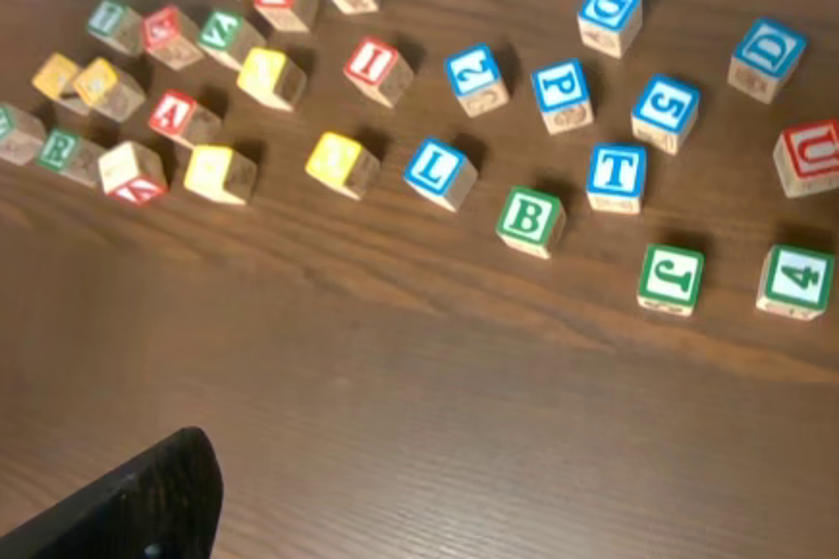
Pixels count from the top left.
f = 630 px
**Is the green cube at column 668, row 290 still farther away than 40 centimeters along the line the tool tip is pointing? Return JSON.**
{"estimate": false}

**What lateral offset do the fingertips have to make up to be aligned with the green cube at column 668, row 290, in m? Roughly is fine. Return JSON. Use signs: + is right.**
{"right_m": 0.08}

